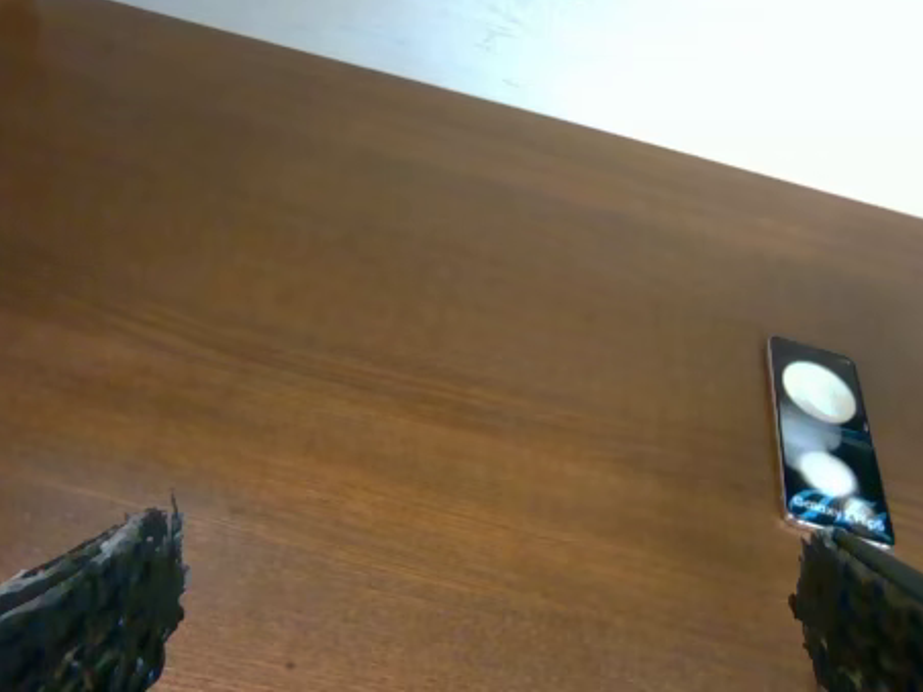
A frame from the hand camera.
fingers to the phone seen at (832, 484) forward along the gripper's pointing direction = 27.1 centimetres.
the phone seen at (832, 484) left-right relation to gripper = Right.
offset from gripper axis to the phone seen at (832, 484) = Right 21.5 centimetres; down 21.0 centimetres.
